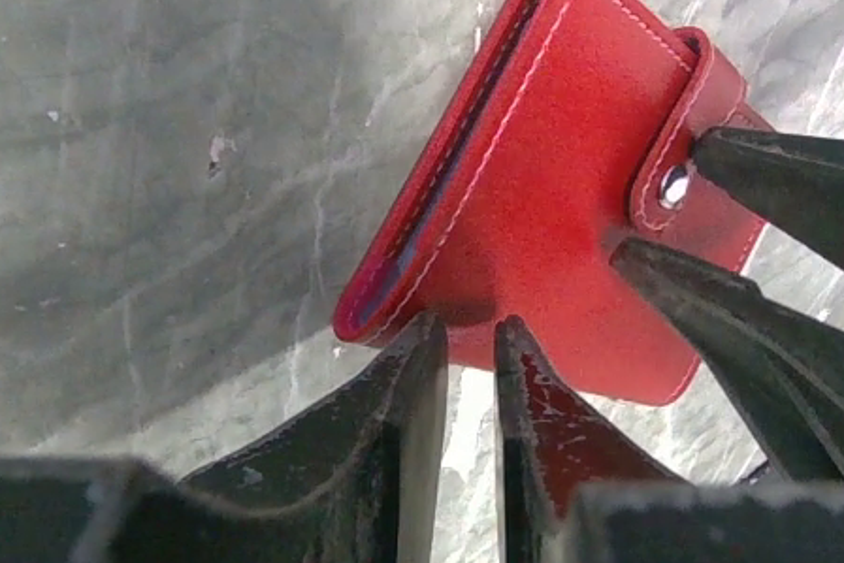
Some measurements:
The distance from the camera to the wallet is 6.1 inches.
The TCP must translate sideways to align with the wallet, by 0.6 inches right.
